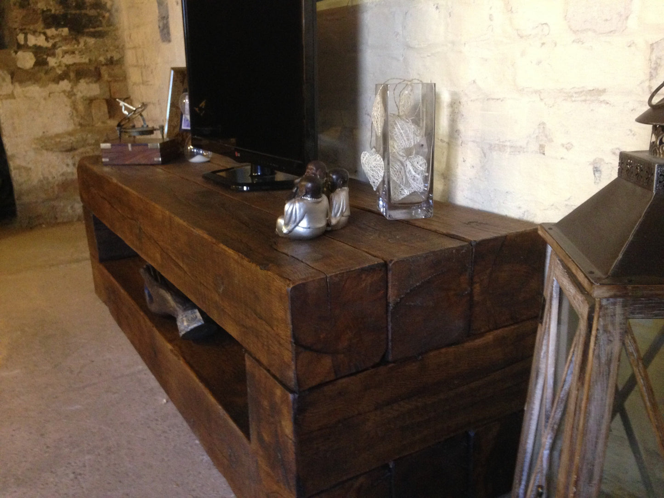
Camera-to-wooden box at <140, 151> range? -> 2.42 m
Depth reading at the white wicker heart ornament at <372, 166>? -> 1.62 m
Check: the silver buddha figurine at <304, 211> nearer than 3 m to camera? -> Yes
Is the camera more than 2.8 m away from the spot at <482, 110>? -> No
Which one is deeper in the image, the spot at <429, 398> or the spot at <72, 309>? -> The spot at <72, 309>
